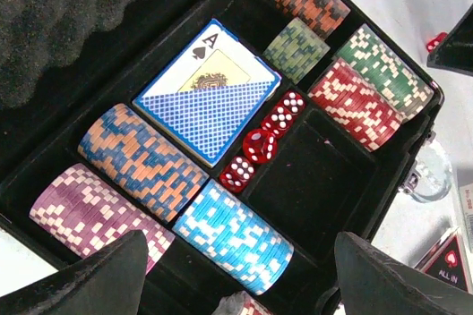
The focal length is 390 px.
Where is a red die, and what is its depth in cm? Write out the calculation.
Location: (261, 145)
Edges: (259, 129), (259, 163)
Size in the image = 163 - 129 = 34 px
Real size ≈ 2.4 cm
Distance from the camera = focal length · real size / size in the image = 390 · 2.4 / 34 = 27.5 cm
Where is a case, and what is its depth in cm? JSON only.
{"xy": [321, 192], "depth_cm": 29.8}
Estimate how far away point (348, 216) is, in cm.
28.5
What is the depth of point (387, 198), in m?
0.278
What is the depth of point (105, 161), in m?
0.214
